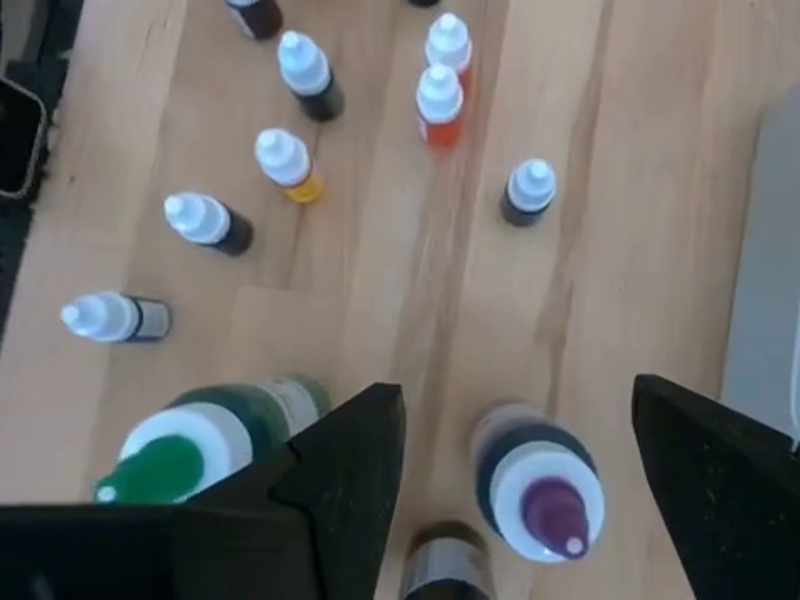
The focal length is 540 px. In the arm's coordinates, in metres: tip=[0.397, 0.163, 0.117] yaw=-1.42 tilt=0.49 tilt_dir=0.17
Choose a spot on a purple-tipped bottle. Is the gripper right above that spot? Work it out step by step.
Purple-tipped bottle: at (537, 489)
Going straight down, the gripper lands at: (497, 383)
Gap right in the image ≈ 0.005 m
Gap up in the image ≈ -0.022 m
Image right, in the arm's axes = (cos(yaw), sin(yaw)) = (cos(-1.42), sin(-1.42)) = (0.150, -0.989)
Image up, in the arm's axes = (-sin(yaw), cos(yaw)) = (0.989, 0.150)
Move = gap right × image right + gap up × image up = 0.005 × (0.150, -0.989) + (-0.022) × (0.989, 0.150) = (-0.021, -0.008) m
Target = tip + move = (0.397, 0.163) + (-0.021, -0.008) = (0.376, 0.155) m
Distance to move = √((-0.021)² + (-0.008)²) = 0.022 m
Lined up (within 0.02 m)? 0.022 ≥ 0.02, so no
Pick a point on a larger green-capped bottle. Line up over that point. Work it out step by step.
Larger green-capped bottle: at (200, 442)
Going straight down, the gripper lands at: (497, 383)
Gap right in the image ≈ -0.076 m
Gap up in the image ≈ -0.013 m
Image right, in the arm's axes = (cos(yaw), sin(yaw)) = (cos(-1.42), sin(-1.42)) = (0.150, -0.989)
Image up, in the arm's axes = (-sin(yaw), cos(yaw)) = (0.989, 0.150)
Move = gap right × image right + gap up × image up = -0.076 × (0.150, -0.989) + (-0.013) × (0.989, 0.150) = (-0.024, 0.073) m
Target = tip + move = (0.397, 0.163) + (-0.024, 0.073) = (0.373, 0.236) m
Distance to move = √((-0.024)² + 0.073²) = 0.077 m
Lined up before moving (within 0.02 m)? 0.077 ≥ 0.02, so no
